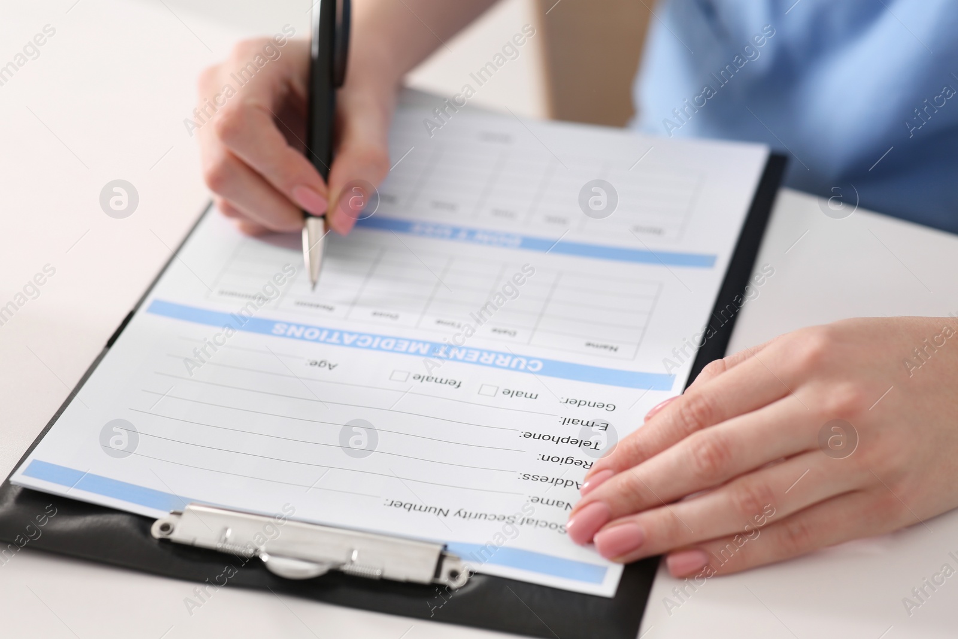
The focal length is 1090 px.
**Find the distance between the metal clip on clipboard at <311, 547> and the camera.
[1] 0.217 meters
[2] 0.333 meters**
[2]

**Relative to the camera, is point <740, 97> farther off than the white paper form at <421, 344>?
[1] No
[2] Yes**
[2]

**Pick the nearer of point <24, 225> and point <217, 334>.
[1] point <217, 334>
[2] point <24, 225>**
[1]

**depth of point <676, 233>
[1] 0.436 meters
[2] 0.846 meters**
[1]

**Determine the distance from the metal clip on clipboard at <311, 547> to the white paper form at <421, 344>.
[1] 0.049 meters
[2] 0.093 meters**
[2]

